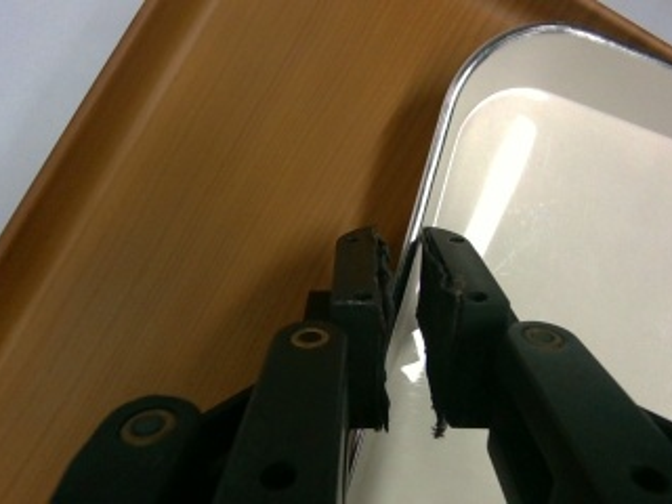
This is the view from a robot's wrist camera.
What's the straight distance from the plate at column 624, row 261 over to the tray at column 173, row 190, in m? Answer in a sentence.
The distance is about 0.127 metres.
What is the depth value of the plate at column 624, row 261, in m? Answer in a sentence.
It's about 0.127 metres away.
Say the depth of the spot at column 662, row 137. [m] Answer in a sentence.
It's roughly 0.117 metres from the lens.
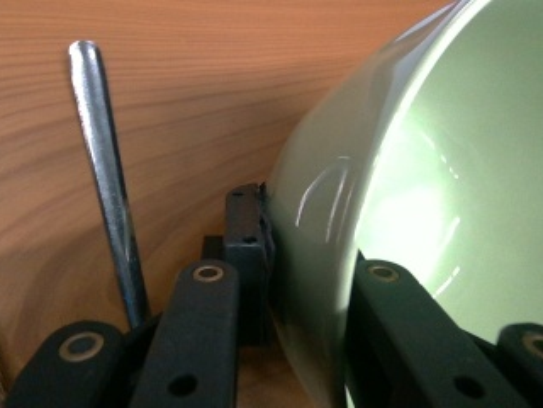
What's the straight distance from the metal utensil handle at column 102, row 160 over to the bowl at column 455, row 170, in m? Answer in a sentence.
The distance is about 0.131 metres.
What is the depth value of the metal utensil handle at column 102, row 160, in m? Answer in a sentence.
It's about 0.111 metres away.
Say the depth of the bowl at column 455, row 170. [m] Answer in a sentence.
It's roughly 0.151 metres from the lens.
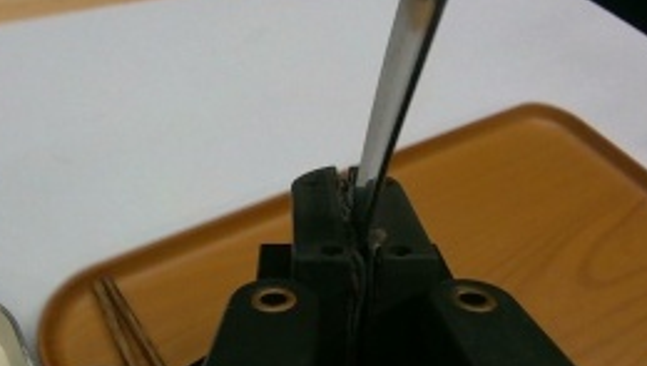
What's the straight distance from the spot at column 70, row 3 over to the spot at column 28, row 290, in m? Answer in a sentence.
The distance is about 0.283 metres.
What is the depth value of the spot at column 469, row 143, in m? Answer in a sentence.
It's about 0.376 metres away.
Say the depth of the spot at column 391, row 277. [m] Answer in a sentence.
It's roughly 0.080 metres from the lens.
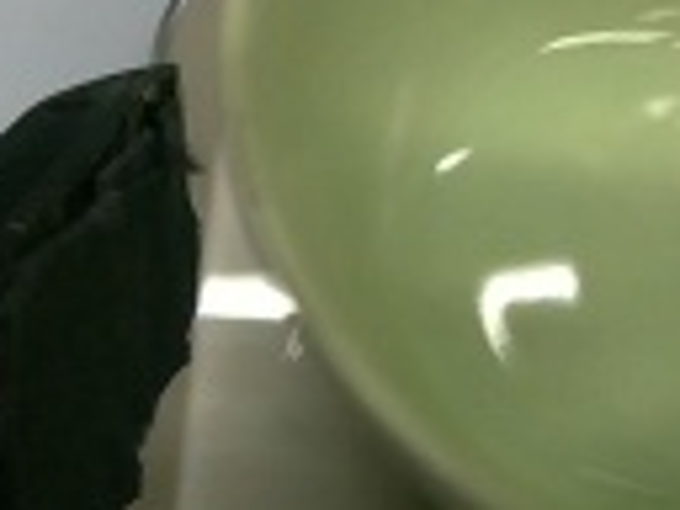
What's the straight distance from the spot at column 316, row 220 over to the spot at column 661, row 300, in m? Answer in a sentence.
The distance is about 0.062 metres.
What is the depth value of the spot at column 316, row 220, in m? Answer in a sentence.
It's about 0.135 metres away.
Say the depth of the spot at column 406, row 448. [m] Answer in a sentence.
It's roughly 0.103 metres from the lens.
